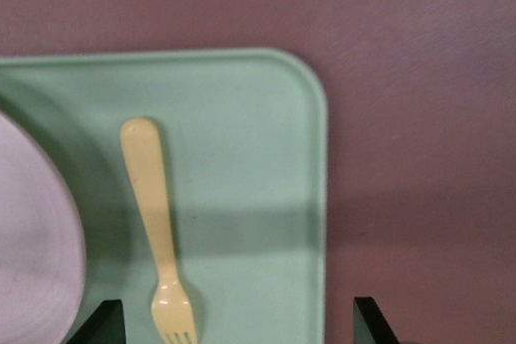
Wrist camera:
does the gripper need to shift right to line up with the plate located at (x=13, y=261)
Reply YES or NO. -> NO
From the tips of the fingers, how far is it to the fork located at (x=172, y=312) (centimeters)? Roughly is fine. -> Around 10 cm
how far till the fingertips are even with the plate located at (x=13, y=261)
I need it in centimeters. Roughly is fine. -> Around 7 cm
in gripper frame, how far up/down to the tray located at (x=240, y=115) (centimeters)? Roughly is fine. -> Up: 8 cm
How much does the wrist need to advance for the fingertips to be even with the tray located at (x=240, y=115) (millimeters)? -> Around 56 mm
